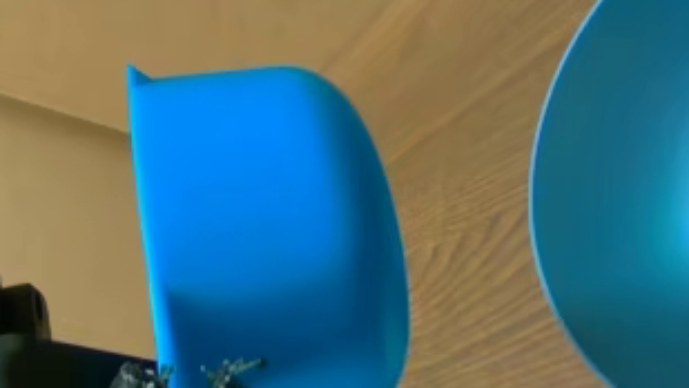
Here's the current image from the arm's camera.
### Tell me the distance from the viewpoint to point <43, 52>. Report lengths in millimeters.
722

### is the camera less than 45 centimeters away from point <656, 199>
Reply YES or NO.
YES

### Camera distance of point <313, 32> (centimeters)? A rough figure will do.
70

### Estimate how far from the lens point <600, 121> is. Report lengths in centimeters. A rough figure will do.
30

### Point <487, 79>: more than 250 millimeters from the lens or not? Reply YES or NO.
YES

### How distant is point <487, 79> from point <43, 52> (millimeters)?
468

